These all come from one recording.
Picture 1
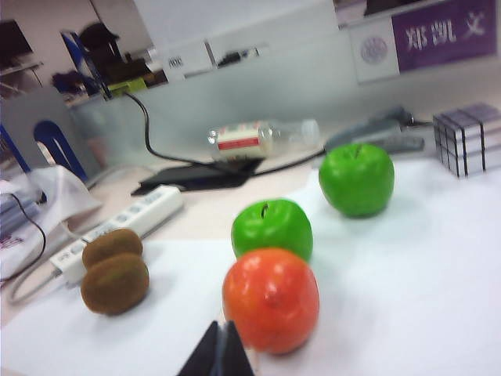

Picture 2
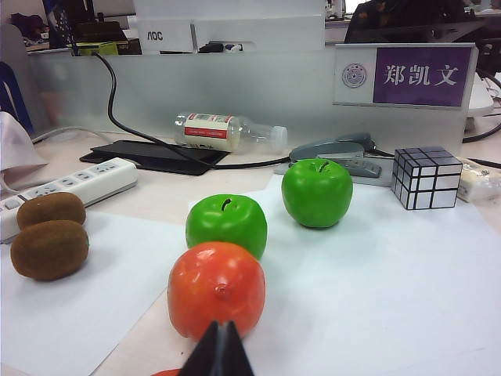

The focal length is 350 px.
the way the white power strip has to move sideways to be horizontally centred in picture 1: right.
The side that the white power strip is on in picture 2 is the left.
